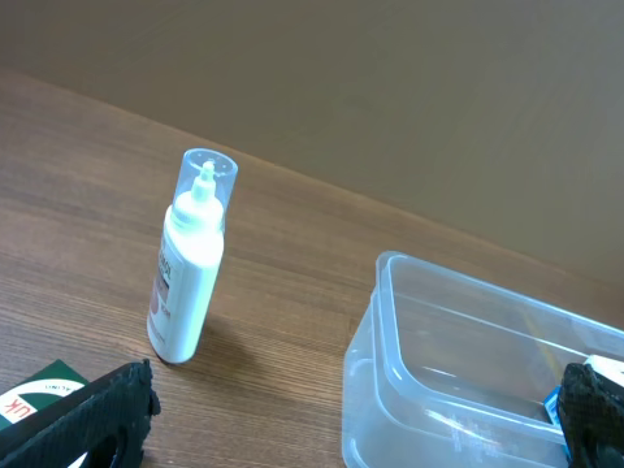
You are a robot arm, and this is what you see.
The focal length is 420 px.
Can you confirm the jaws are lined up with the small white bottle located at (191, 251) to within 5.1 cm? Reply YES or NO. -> NO
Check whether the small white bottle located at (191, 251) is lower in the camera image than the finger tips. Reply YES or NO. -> NO
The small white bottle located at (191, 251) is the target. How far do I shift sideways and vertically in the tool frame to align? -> 93 mm left, then 40 mm down
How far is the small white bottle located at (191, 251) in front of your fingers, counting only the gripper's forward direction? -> 136 mm
